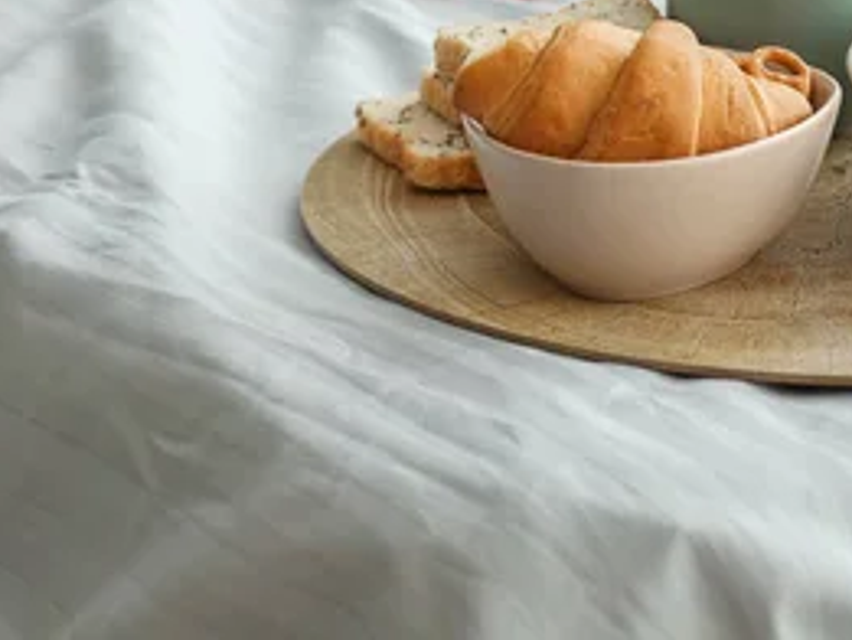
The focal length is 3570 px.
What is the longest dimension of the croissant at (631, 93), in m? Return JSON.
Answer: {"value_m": 0.115}
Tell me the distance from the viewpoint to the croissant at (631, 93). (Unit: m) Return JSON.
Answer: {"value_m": 1.155}
